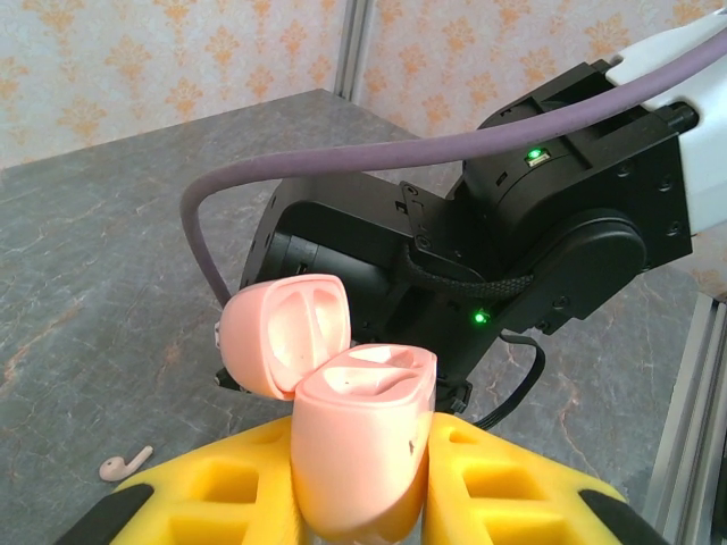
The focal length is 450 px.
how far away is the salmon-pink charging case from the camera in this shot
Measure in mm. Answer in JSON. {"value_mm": 66}
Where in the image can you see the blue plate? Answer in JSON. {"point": null}
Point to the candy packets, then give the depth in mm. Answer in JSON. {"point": null, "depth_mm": null}
